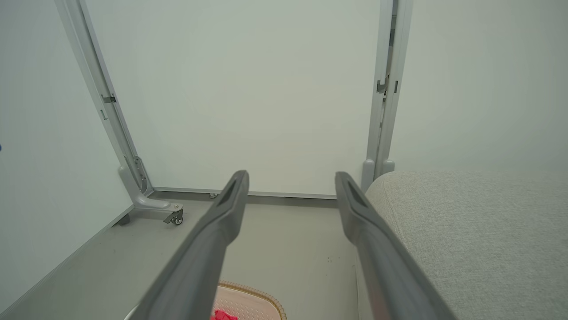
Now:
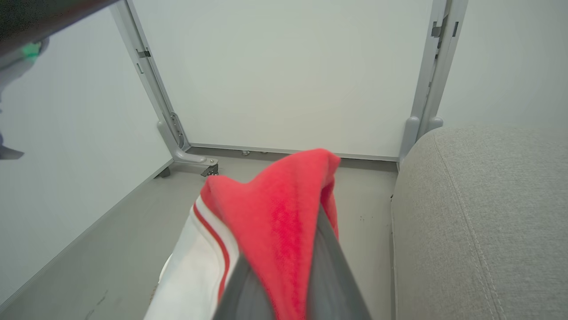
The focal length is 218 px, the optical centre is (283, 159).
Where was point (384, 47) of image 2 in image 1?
[338, 100]
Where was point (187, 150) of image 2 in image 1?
[150, 195]
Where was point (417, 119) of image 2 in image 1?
[372, 161]
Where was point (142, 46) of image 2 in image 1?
[108, 91]
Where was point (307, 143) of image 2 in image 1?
[275, 185]
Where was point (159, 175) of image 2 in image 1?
[118, 222]
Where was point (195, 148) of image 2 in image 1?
[159, 192]
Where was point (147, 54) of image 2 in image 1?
[113, 100]
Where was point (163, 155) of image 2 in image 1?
[123, 201]
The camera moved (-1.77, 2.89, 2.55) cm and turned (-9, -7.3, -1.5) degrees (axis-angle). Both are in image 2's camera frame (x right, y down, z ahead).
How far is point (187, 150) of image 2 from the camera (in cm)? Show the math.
Match in image 1: (150, 195)
Lens distortion: small
Without the rotation = (150, 195) rotated by (9, 7.3, 1.5) degrees = (186, 156)
Disparity in y = 156 - 150 = 6 px, too small to triangulate
Estimated depth ≈ 109.5 cm
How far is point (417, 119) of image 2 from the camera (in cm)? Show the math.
Match in image 1: (372, 161)
Lens distortion: small
Without the rotation = (372, 161) rotated by (9, 7.3, 1.5) degrees = (408, 128)
Disparity in x = 408 - 417 = -9 px, too small to triangulate
Estimated depth ≈ 68.1 cm
